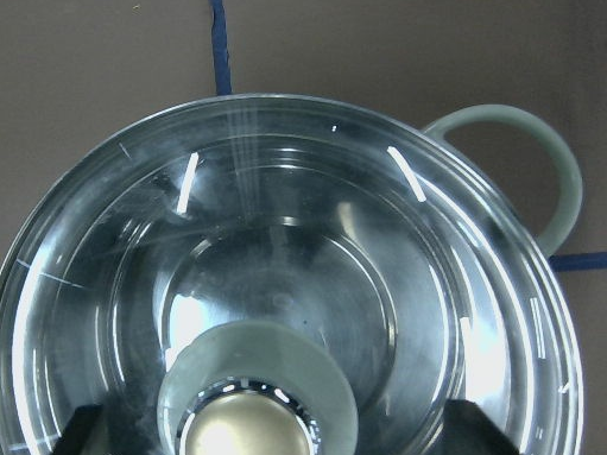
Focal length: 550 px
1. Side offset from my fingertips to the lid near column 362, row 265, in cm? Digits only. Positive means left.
-6.2
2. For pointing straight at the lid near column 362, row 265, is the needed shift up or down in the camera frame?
up
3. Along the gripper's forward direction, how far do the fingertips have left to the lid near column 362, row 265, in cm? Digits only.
14.8
